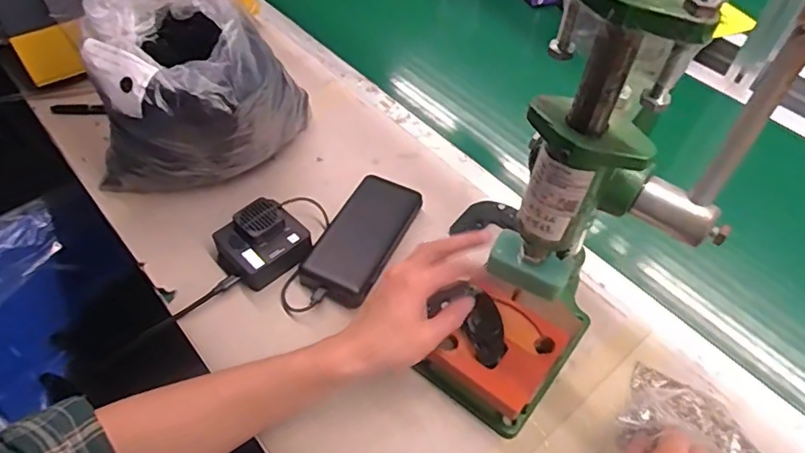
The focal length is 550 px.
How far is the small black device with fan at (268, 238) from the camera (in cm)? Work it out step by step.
Edge pixels: (228, 275), (292, 215)
Real size ≈ 9.1 cm
Size in pixels = √((292 − 228)² + (275 − 215)²) = 88 px
Depth = focal length × real size ÷ size in pixels = 550 × 9.1 ÷ 88 = 56.9 cm
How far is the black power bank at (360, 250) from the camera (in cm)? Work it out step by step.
Edge pixels: (396, 183), (326, 296)
Real size ≈ 14.3 cm
Size in pixels = √((396 − 326)² + (296 − 183)²) = 133 px
Depth = focal length × real size ÷ size in pixels = 550 × 14.3 ÷ 133 = 59.1 cm
